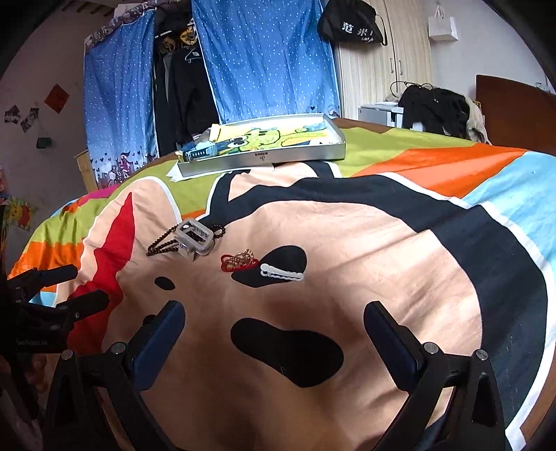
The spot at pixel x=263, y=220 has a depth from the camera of 32.3 centimeters.
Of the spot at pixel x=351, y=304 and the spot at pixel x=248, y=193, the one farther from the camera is the spot at pixel x=248, y=193.
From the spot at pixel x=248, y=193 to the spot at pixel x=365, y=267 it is 23.2 centimeters.
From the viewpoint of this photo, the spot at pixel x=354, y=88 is 90.2 centimeters away.
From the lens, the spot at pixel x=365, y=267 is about 21.2 centimeters away.
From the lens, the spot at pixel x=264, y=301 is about 22.6 centimeters away.
